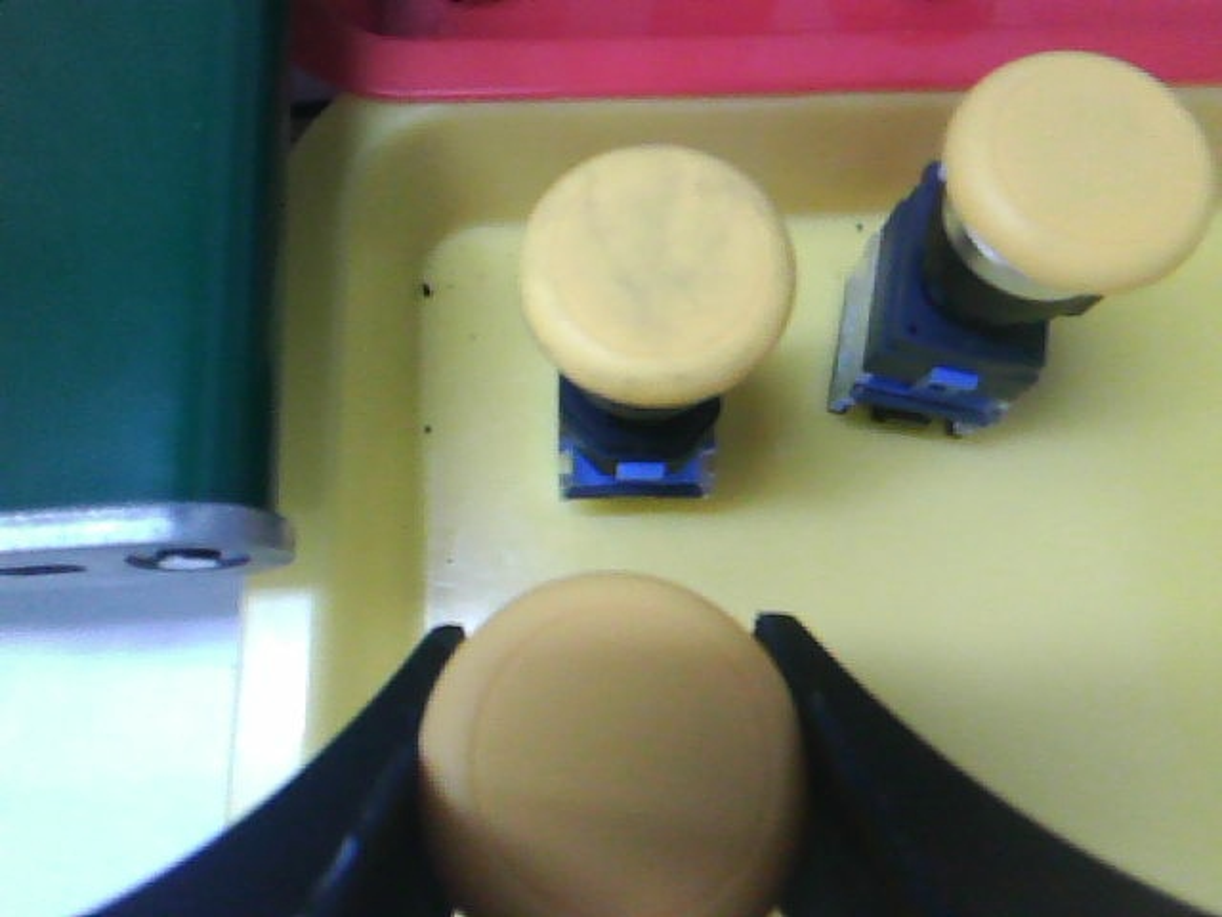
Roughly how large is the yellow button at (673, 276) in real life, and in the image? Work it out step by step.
Real size ~ 3.6 cm
Endpoints: (522, 276), (793, 276)
Size in pixels = 793 - 522 = 271 px
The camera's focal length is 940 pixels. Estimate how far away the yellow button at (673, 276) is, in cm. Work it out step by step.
Depth = focal length * real size / size in pixels = 940 * 3.6 / 271 = 12.5 cm
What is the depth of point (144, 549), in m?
0.12
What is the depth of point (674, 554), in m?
0.19
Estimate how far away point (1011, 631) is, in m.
0.19
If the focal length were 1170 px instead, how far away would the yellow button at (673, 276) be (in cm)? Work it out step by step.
Depth = focal length * real size / size in pixels = 1170 * 3.6 / 271 = 15.5 cm
